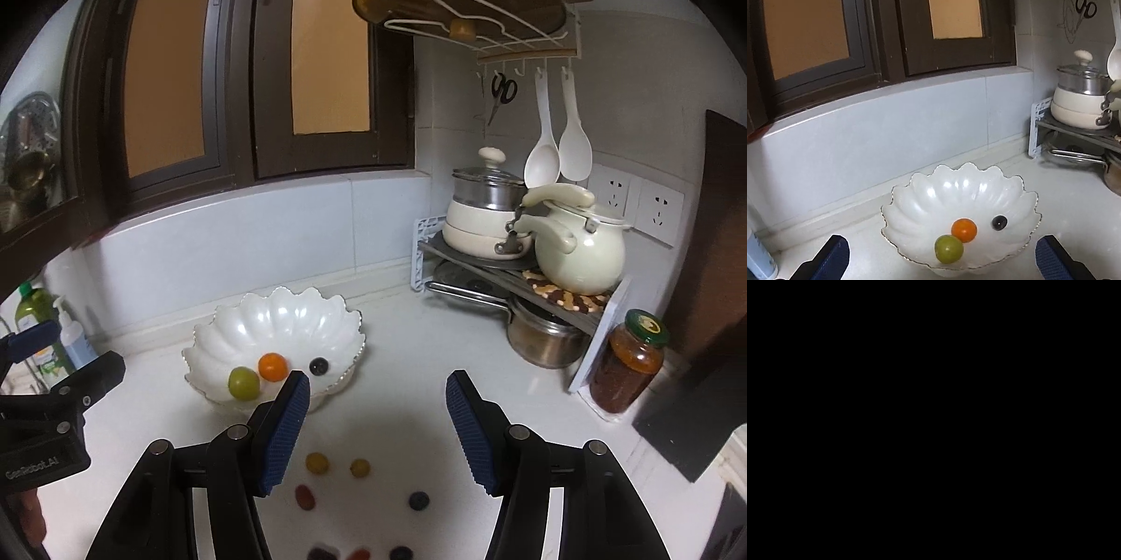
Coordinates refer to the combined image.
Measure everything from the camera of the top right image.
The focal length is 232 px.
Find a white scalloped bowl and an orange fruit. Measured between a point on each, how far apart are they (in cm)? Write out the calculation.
White scalloped bowl: pixel (964, 186), depth ≈ 50.9 cm
Orange fruit: pixel (964, 230), depth ≈ 38.8 cm
Difference in the image plane ≈ 6.9 cm
Depth difference = 50.9 - 38.8 = 12.1 cm
Straight-line distance = sqrt(difference in the image plane^2 + depth difference^2) = sqrt(6.9^2 + 12.1^2) = 13.9 cm
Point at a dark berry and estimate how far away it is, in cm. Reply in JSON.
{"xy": [999, 222], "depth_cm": 40.8}
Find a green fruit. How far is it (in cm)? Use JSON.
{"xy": [948, 249], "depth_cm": 34.7}
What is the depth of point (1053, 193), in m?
0.502
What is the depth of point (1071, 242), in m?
0.371
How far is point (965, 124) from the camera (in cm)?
54.9
